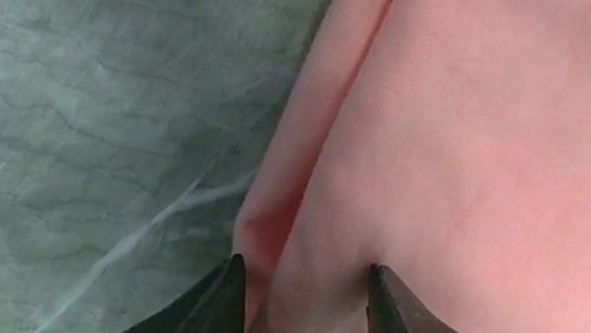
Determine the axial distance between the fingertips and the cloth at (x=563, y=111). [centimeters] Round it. The cloth at (x=563, y=111) is 3 cm ahead.
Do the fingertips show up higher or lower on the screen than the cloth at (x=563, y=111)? In the photo, the fingertips appear lower than the cloth at (x=563, y=111).
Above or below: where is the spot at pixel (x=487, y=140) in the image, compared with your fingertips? The spot at pixel (x=487, y=140) appears above the fingertips in the image.
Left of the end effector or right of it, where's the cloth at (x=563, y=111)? Right, no doubt.
